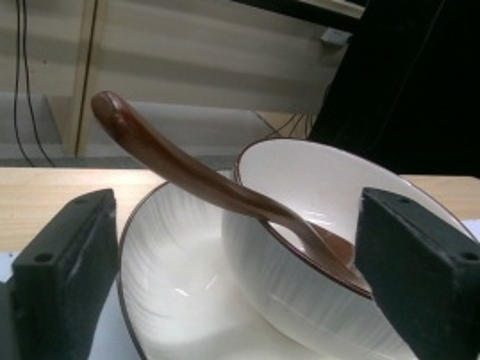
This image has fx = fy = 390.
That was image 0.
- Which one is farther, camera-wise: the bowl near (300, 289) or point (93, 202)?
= bowl near (300, 289)
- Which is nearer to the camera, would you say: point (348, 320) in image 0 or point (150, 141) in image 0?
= point (150, 141) in image 0
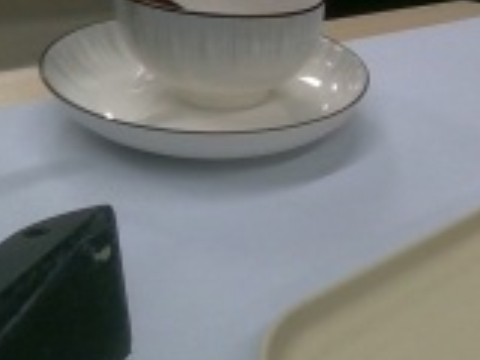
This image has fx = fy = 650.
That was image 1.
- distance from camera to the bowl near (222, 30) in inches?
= 12.9
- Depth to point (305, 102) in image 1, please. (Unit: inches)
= 15.6
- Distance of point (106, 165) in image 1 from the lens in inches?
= 13.5
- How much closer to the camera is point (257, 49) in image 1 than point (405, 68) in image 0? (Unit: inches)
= 39.9
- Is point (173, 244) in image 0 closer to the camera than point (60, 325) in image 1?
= no
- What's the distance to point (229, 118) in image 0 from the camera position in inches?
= 81.2
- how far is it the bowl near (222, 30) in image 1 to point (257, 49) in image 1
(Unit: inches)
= 0.8
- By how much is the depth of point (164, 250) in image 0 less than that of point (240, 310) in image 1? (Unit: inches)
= 2.4
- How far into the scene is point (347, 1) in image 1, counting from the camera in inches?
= 63.0
